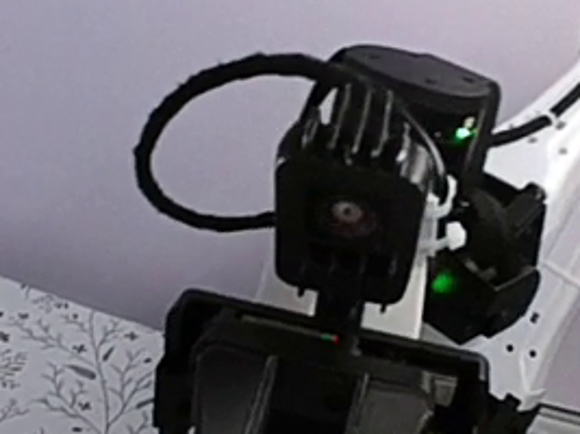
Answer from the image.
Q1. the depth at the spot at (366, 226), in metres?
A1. The camera is 0.173 metres from the spot at (366, 226).

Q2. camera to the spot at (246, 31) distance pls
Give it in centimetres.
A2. About 70.9 centimetres from the camera.

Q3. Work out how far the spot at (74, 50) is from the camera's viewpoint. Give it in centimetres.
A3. 74.0 centimetres from the camera.

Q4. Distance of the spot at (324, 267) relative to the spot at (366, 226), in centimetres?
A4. Around 2.0 centimetres.

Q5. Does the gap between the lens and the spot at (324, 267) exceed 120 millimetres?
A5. yes

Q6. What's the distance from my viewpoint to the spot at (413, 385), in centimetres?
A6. 20.2 centimetres.

